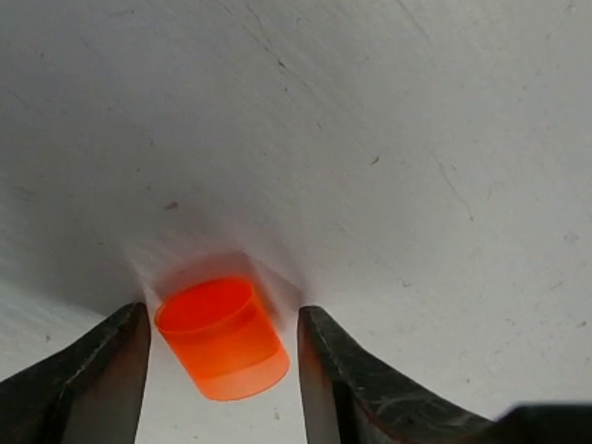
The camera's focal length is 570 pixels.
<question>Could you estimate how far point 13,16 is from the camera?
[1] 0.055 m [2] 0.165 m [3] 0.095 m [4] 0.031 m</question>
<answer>3</answer>
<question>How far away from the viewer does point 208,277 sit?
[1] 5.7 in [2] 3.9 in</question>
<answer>1</answer>
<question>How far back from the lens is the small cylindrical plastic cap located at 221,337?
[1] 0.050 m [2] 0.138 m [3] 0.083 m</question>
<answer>2</answer>
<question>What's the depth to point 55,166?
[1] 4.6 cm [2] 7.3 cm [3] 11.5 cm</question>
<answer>3</answer>
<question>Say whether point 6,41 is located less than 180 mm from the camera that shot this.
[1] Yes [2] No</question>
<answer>1</answer>
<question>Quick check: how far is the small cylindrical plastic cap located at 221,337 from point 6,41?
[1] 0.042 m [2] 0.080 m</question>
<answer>2</answer>
